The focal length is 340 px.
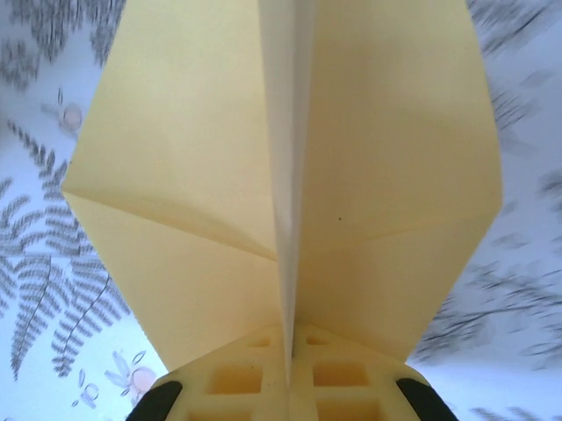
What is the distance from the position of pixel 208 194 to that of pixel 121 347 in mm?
78

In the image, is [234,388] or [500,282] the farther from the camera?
[500,282]

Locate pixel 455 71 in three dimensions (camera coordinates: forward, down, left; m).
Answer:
(0.094, -0.038, -0.048)

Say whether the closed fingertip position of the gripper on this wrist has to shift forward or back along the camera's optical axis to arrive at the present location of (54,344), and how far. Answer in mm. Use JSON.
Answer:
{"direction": "forward", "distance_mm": 40}

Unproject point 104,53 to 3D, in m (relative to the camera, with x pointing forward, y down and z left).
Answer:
(0.116, -0.053, 0.061)

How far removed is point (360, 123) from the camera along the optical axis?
0.299ft

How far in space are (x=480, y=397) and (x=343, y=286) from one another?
6.1cm

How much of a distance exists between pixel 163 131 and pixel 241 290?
0.048 metres

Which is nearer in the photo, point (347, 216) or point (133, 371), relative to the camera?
point (347, 216)

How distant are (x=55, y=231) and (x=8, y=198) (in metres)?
0.024

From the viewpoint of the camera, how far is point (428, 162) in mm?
93

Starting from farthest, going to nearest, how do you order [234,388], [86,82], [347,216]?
[86,82], [347,216], [234,388]

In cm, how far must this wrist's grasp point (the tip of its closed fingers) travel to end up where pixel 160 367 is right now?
6.1

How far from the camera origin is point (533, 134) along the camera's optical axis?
0.307 ft

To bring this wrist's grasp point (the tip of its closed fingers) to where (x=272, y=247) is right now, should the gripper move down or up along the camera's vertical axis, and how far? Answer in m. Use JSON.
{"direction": "up", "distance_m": 0.026}

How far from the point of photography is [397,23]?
0.090 m

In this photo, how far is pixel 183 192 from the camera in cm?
9.2

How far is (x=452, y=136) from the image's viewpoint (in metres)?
0.094

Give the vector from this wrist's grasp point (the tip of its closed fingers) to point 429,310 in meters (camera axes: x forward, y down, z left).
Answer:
(0.003, -0.007, -0.040)

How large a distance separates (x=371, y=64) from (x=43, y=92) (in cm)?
11.4

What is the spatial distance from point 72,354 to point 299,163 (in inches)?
4.66

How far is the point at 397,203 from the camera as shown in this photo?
0.302ft

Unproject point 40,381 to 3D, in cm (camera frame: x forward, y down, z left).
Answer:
(13.7, 6.9, 9.8)

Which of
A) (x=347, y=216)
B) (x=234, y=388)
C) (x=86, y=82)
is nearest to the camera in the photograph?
(x=234, y=388)

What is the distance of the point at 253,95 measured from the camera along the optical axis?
0.092 m

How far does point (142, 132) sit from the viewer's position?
0.307ft

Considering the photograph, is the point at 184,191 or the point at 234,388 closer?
the point at 234,388
